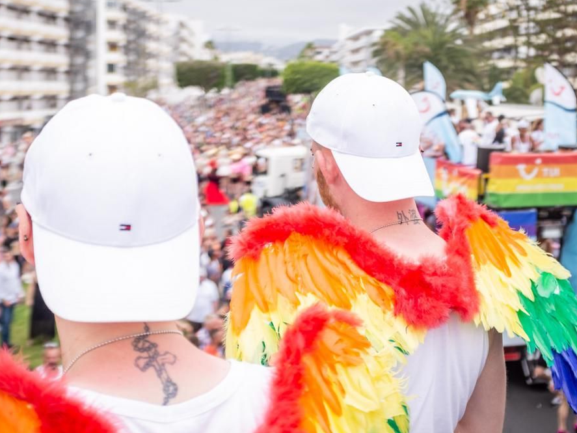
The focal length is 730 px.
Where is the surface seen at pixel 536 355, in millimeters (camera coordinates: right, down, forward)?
(3033, 1695, 8979)

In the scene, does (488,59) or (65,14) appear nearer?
(488,59)

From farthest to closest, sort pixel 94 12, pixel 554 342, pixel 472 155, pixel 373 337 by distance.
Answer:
pixel 94 12 > pixel 472 155 > pixel 554 342 > pixel 373 337

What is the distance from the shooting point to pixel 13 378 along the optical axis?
3.44ft

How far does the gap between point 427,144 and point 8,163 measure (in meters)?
18.9

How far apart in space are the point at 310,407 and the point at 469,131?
11855mm

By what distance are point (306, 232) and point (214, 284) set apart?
729 centimetres

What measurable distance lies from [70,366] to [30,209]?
0.26 m

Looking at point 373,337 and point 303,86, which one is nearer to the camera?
point 373,337

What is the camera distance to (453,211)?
2.05 metres

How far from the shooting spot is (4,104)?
53377mm

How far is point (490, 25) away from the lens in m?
70.8

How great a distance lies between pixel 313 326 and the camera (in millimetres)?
1315

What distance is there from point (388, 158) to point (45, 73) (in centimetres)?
6292

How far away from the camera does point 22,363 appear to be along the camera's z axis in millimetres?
1108

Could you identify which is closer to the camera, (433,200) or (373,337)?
(373,337)

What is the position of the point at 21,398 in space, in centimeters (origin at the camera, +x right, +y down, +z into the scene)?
(-38, 26, 105)

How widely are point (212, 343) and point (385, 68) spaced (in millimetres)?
28525

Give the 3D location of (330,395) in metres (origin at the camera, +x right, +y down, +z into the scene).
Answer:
(0.07, 0.31, 1.27)

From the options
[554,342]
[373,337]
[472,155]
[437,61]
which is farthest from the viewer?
[437,61]

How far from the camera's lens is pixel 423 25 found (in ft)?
111

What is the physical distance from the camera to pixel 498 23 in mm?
73028

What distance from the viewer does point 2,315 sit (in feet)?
30.3
